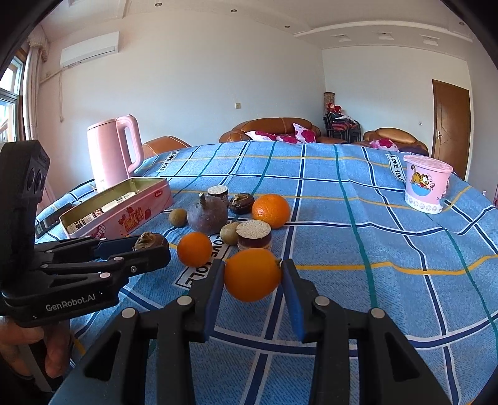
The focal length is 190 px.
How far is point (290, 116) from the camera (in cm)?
324.8
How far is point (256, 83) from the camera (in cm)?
260.6
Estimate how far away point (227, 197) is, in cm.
29.0
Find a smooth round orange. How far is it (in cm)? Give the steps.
Position in the image: (253, 273)
Opposite edges: (240, 251), (262, 298)
Size in pixels = √((262 − 240)² + (298 − 251)²) = 52 px
True size ≈ 3.2 cm
Depth = focal length × true size / size in pixels = 190 × 3.2 / 52 = 11.7 cm
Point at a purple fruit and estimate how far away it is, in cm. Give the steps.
Position in the image: (208, 215)
Opposite edges: (189, 208), (227, 221)
Size in pixels = √((227 − 189)² + (221 − 208)²) = 40 px
True size ≈ 4.7 cm
Depth = focal length × true size / size in pixels = 190 × 4.7 / 40 = 22.3 cm
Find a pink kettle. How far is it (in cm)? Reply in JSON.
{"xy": [113, 166], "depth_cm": 42.6}
